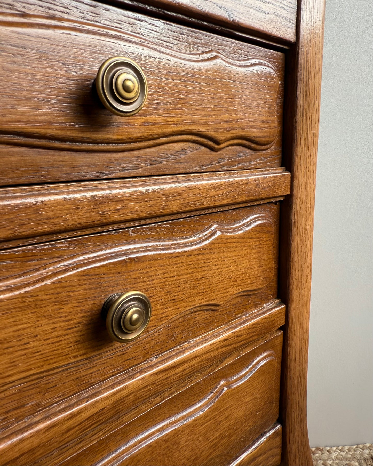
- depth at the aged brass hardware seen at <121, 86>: 32.6 centimetres.
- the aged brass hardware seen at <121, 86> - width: 3.5 centimetres.
